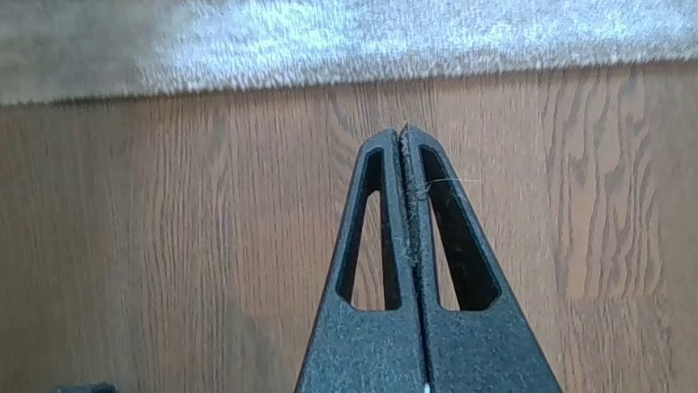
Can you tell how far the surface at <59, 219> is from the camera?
The camera is 63.6 centimetres from the surface at <59, 219>.
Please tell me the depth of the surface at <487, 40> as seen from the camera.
The depth is 60.0 centimetres.
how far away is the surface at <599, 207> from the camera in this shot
Looks like 59.2 centimetres.
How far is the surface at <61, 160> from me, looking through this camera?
Somewhere near 63.7 centimetres.
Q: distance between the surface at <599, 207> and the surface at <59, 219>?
Close to 63.7 centimetres.
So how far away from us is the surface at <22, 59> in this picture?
It's roughly 63.1 centimetres from the lens.
